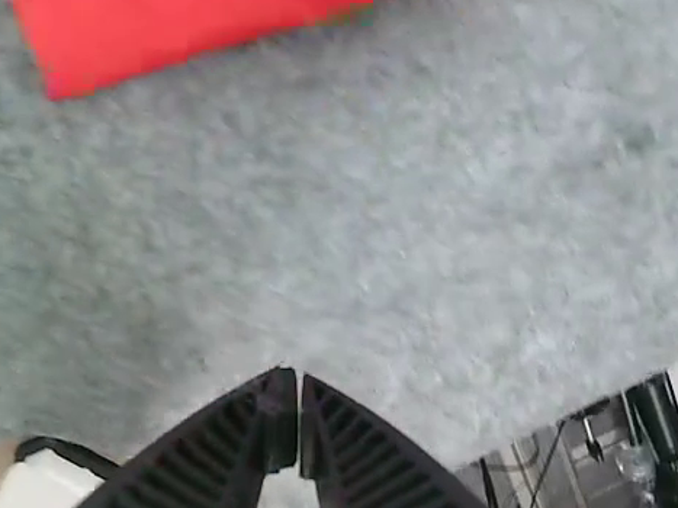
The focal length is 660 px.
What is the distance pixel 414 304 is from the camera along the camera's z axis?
0.261 metres

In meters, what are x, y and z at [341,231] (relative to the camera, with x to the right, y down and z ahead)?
(0.001, -0.008, 0.249)

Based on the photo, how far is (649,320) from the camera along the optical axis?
0.282 metres

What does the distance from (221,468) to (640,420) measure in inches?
44.78

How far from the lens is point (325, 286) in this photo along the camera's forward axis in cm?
25.2

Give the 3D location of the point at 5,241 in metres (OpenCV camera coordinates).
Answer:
(-0.116, -0.004, 0.227)

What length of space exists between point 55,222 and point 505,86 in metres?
0.171

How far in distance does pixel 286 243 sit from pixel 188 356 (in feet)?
0.188

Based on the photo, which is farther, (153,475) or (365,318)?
(365,318)

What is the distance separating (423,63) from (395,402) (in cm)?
13.3

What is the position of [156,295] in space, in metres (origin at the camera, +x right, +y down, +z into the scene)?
(-0.067, 0.015, 0.241)

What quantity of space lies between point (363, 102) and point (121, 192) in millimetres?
93

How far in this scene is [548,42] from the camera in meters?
0.250

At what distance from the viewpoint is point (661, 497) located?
1.101 metres

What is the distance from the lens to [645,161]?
26.7 centimetres

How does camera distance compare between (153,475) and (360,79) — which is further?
(360,79)

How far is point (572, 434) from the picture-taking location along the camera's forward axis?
1.108 metres

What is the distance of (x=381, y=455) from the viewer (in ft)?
0.344

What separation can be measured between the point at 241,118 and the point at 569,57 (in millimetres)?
125

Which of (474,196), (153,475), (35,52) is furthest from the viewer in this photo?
(474,196)

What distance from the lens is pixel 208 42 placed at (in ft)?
0.704

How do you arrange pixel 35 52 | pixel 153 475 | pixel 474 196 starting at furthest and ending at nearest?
1. pixel 474 196
2. pixel 35 52
3. pixel 153 475
